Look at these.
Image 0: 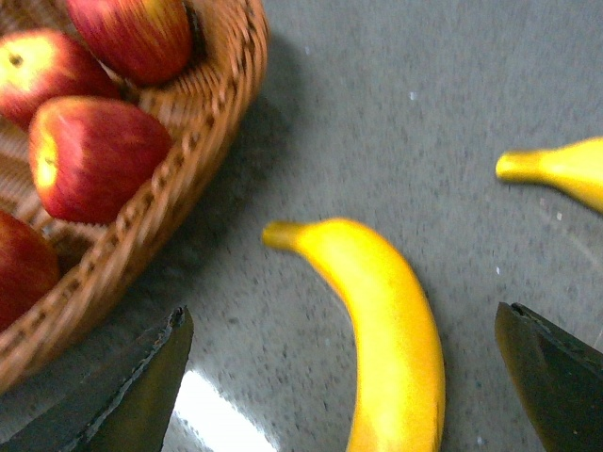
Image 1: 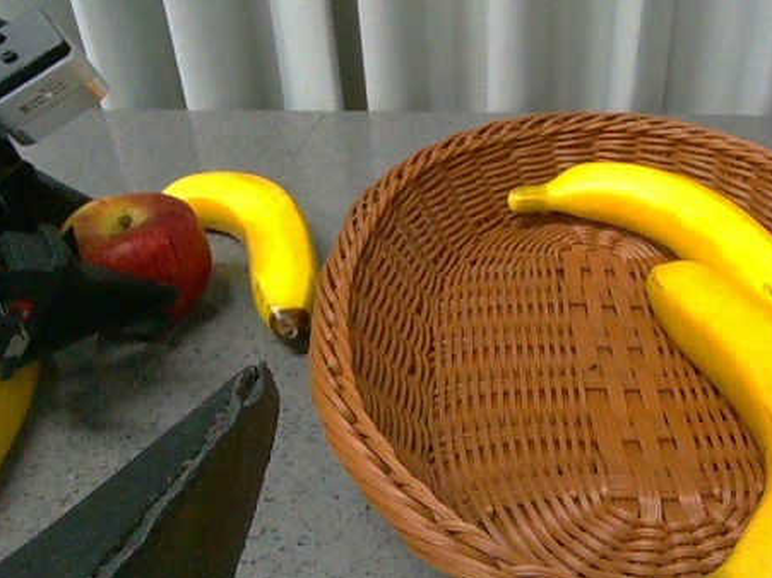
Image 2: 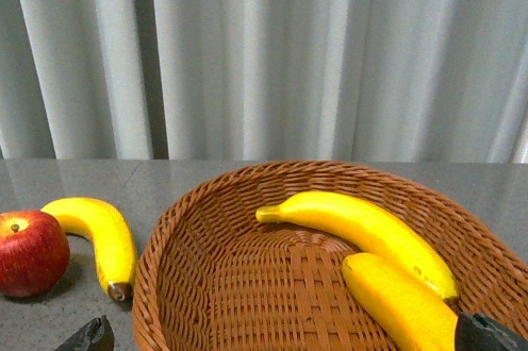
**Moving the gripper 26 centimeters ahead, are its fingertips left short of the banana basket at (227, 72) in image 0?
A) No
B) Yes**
A

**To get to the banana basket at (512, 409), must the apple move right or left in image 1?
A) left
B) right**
B

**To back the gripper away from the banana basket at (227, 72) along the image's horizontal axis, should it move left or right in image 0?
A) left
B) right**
B

